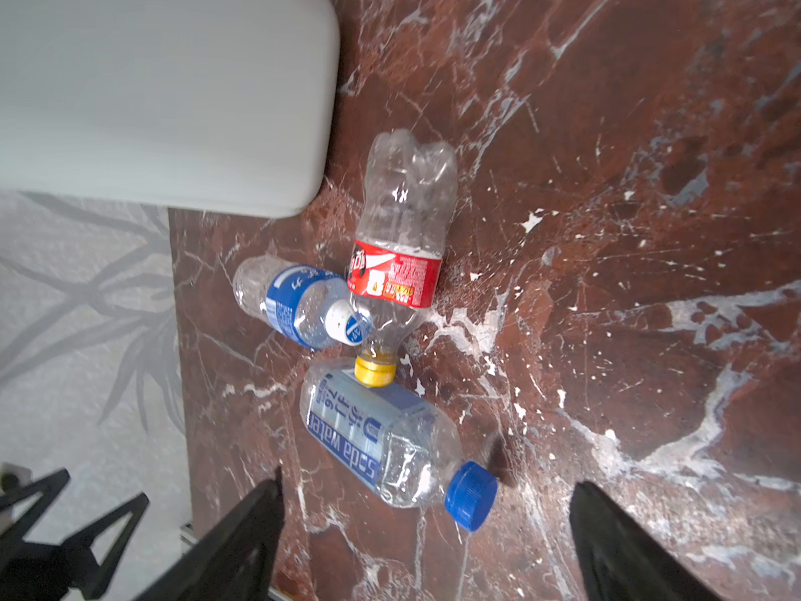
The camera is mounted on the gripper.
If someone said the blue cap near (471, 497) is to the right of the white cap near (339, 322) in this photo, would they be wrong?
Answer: No.
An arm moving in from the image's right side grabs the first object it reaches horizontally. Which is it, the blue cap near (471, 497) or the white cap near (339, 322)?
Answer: The blue cap.
